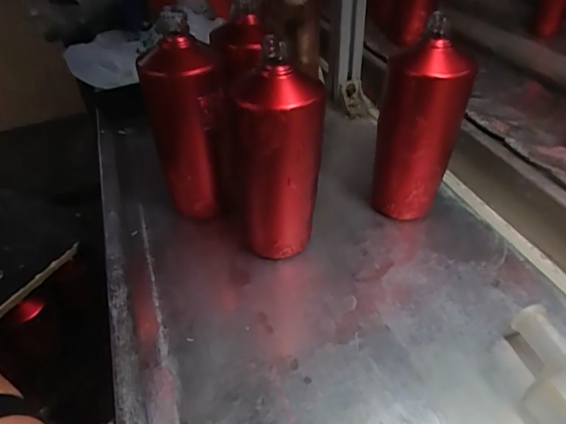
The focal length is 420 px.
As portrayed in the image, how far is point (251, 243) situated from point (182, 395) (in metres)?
0.175

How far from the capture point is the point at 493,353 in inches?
14.85

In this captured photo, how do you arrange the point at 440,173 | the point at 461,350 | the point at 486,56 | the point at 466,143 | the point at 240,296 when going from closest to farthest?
the point at 461,350
the point at 240,296
the point at 440,173
the point at 466,143
the point at 486,56

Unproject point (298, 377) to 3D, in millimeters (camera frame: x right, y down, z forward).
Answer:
(13, 140, 359)

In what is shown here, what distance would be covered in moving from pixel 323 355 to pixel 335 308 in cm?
5.4

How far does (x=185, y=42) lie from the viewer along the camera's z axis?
0.450 meters

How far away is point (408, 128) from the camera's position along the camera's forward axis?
448 millimetres

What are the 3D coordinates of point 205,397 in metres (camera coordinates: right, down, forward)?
(-0.063, 0.151, 0.344)

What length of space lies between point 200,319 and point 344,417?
0.157m

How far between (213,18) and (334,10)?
0.468 meters

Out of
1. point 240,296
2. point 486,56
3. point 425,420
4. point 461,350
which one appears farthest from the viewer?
point 486,56

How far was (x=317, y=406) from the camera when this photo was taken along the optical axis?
338 mm

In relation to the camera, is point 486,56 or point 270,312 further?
point 486,56

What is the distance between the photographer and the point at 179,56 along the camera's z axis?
470 mm

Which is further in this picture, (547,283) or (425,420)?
(547,283)

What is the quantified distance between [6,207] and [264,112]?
648mm

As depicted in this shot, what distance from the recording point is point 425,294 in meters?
0.429

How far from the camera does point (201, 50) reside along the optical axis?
48.0 cm

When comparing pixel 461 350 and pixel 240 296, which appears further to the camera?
pixel 240 296

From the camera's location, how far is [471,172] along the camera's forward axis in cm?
58.5

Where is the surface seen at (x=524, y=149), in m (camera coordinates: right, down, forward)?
(0.329, -0.085, 0.578)

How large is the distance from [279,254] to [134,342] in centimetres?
16.9

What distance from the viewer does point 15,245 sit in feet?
2.177
